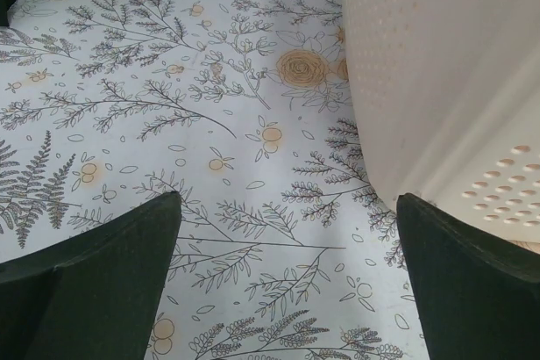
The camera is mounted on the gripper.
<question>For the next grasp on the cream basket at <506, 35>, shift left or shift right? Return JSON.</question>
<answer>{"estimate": "right"}</answer>
